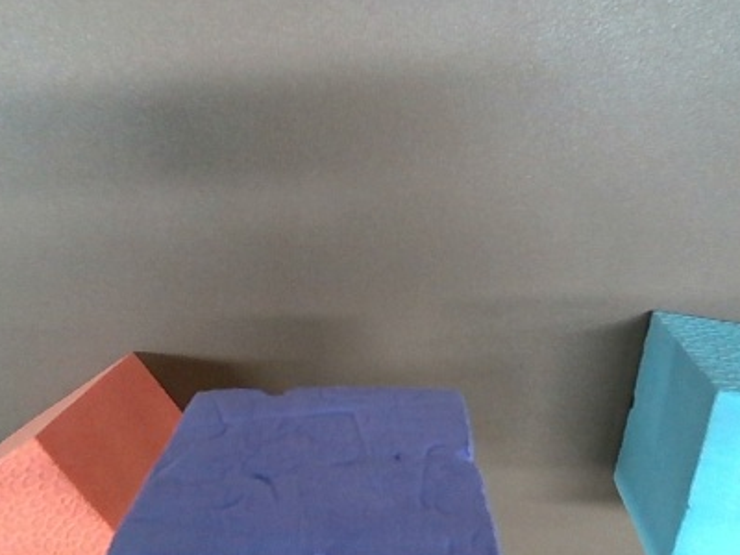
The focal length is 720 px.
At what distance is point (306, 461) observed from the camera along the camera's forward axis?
127 mm

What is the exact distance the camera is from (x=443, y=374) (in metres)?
0.234

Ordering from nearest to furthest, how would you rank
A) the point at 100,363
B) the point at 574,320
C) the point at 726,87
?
1. the point at 726,87
2. the point at 574,320
3. the point at 100,363

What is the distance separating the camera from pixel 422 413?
0.480 ft

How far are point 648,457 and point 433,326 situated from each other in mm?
74

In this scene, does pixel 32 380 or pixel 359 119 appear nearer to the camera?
pixel 359 119

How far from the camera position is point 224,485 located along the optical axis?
0.120 m

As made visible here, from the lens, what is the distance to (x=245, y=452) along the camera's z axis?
0.427ft

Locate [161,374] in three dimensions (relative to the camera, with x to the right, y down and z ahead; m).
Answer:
(-0.072, 0.034, 0.247)

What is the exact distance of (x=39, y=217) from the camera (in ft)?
0.768

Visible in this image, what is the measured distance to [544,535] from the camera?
0.247m

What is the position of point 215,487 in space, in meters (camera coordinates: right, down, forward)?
(-0.026, 0.035, 0.120)

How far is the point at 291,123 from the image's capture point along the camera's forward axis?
0.215 meters

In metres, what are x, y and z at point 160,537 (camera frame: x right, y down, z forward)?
(-0.031, 0.039, 0.107)

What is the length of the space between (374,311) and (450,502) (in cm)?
11.8

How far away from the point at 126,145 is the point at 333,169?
0.066m

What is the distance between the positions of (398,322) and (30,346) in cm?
12.9

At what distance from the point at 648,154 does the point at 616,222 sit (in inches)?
0.85

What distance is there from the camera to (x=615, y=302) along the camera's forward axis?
220 millimetres

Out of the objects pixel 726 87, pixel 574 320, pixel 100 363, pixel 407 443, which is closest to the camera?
pixel 407 443

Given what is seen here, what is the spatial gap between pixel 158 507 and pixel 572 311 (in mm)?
148

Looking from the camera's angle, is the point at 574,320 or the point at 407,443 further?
the point at 574,320

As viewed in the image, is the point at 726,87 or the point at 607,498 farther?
the point at 607,498
